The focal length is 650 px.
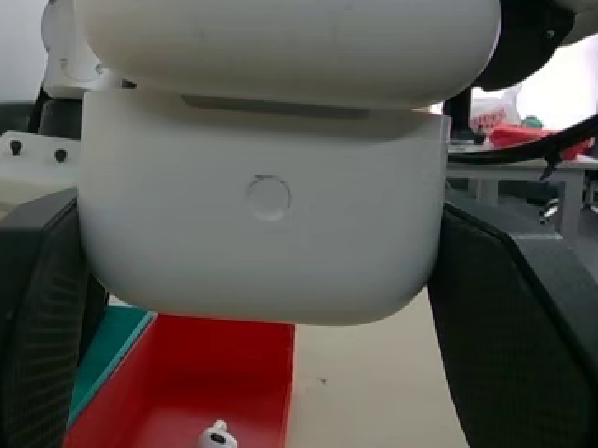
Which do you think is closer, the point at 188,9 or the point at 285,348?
the point at 188,9

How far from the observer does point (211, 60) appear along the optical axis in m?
0.075

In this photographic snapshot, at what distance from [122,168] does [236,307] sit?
0.024 metres

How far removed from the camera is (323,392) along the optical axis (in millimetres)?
366

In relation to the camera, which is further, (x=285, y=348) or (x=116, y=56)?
(x=285, y=348)

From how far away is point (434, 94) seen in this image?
3.20 inches

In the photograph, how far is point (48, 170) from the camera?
0.235 meters

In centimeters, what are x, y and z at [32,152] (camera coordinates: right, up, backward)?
(-10.4, 2.8, -24.1)

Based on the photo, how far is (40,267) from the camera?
0.071 metres

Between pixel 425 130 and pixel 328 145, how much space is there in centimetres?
1.3

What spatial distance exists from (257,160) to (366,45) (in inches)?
0.82

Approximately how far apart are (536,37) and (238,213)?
281 mm

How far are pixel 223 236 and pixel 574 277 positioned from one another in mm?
42

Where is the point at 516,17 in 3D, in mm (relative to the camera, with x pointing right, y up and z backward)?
(104, 100, -320)

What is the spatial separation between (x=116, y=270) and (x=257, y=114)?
1.14 inches

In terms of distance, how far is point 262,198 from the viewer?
0.285 ft

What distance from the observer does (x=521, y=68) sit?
34.1 centimetres

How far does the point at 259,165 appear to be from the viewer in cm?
8.5

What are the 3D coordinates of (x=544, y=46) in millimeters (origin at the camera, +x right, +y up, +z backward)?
(119, 87, -328)

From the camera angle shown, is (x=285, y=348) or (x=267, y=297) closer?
(x=267, y=297)

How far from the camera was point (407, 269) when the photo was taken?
9.1cm
